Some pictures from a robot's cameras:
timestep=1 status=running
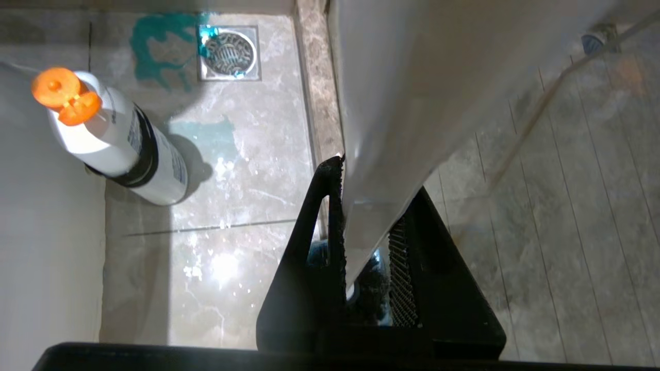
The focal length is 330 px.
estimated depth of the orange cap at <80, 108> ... 22.8cm
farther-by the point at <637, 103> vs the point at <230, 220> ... 19.1cm
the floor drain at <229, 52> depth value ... 55.5cm
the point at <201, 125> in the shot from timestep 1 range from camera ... 51.7cm
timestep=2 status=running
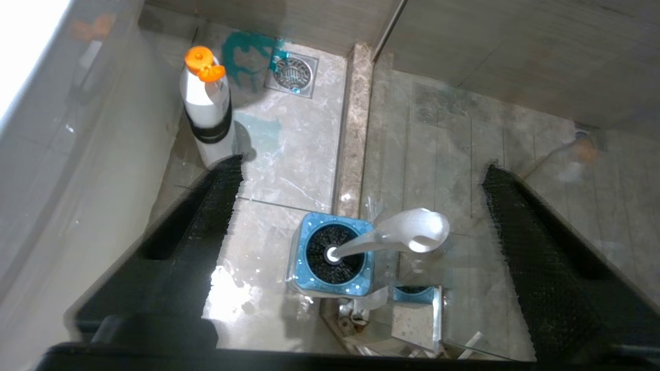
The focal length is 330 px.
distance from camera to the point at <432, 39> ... 65.3cm
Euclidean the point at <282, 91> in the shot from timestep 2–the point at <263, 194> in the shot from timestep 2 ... 22.3cm
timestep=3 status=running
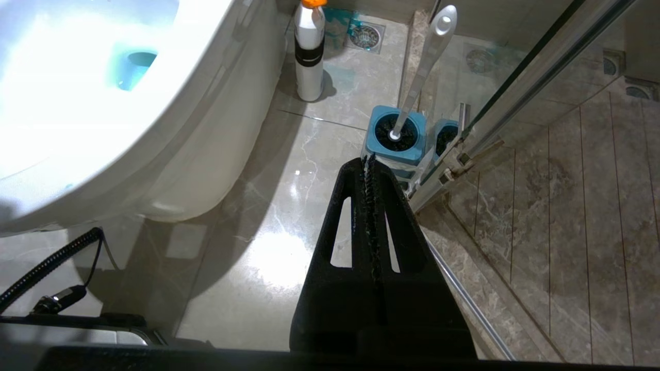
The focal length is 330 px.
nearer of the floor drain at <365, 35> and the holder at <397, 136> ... The holder
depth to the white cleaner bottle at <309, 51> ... 65.3cm
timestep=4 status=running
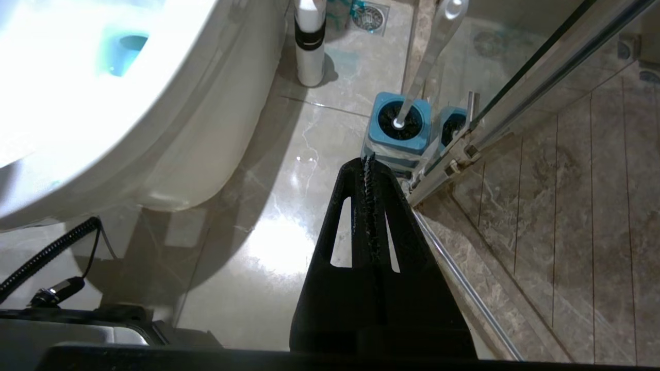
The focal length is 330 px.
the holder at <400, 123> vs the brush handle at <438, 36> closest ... The brush handle
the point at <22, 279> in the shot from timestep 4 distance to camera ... 61.9cm
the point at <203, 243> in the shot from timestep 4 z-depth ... 66.8cm
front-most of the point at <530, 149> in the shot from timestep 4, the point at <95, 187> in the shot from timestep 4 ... The point at <95, 187> in the shot from timestep 4
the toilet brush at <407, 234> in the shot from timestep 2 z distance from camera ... 18.9cm
